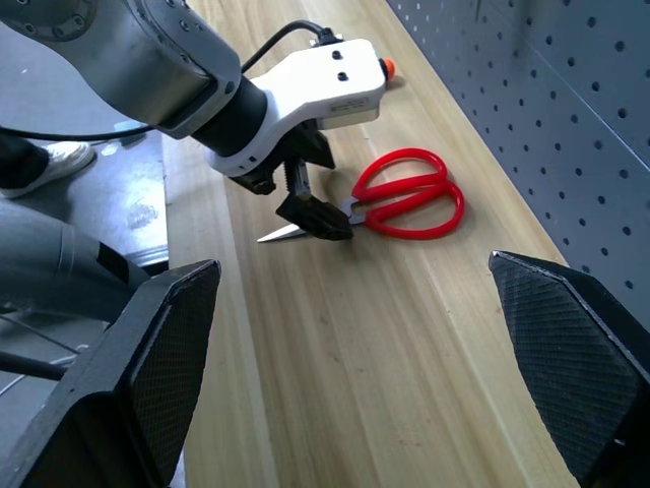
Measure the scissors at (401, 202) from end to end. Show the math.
Actual span: about 8.2 cm
Edge pixels: (366, 224), (447, 175)
Span in pixels = sqrt((447 - 366)^2 + (224 - 175)^2) = 95 px
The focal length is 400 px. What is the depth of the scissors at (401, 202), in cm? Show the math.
Distance = focal length * actual span / span in pixels = 400 * 8.2 / 95 = 34.5 cm
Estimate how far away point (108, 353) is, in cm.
6.2
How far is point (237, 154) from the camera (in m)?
0.26
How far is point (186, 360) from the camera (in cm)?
7.7
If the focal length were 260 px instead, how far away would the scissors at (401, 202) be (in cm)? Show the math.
Distance = focal length * actual span / span in pixels = 260 * 8.2 / 95 = 22.4 cm
